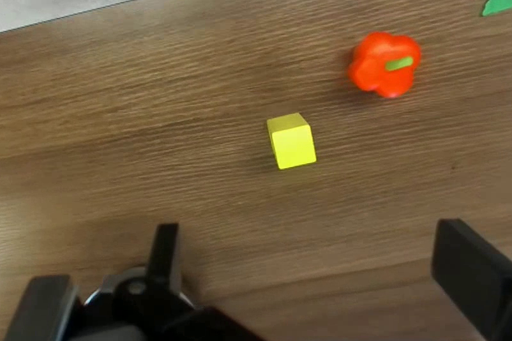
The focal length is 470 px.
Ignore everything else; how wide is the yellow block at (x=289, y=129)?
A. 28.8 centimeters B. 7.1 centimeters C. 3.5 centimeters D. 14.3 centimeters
C
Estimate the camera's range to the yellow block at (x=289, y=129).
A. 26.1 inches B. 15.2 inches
B
